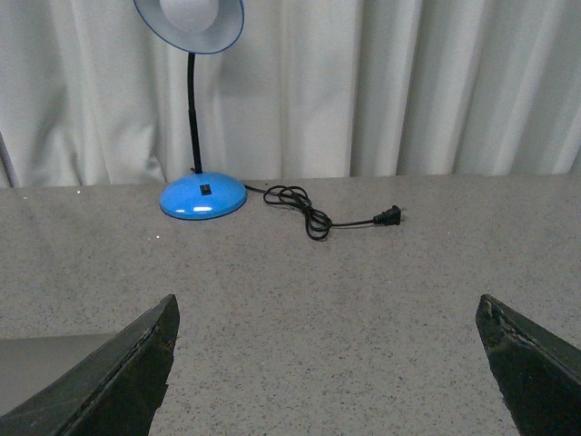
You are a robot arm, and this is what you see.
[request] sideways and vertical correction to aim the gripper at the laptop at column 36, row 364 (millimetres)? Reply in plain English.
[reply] Adjust 230 mm to the left and 194 mm down.
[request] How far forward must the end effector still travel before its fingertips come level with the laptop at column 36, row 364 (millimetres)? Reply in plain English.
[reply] About 131 mm along the axis.
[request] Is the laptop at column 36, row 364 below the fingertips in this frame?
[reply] Yes.
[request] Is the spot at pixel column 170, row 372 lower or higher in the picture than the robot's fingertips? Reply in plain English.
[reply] In the picture, the spot at pixel column 170, row 372 appears lower than the robot's fingertips.
